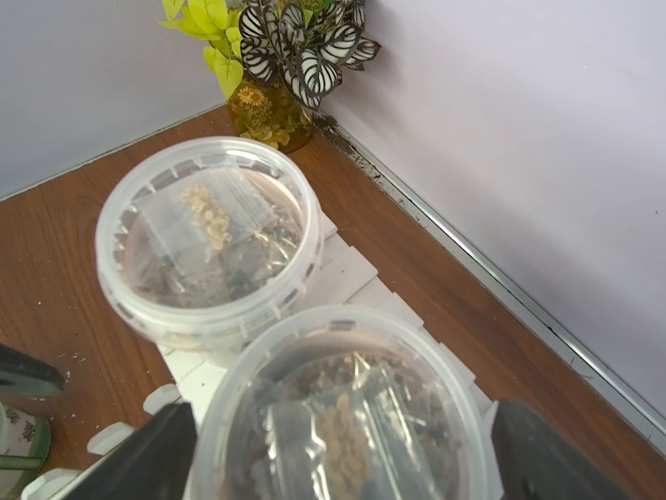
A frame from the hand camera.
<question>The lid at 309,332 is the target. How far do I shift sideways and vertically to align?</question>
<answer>Left: 1.1cm and up: 2.2cm</answer>
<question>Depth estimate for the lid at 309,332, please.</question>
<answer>9.4cm</answer>
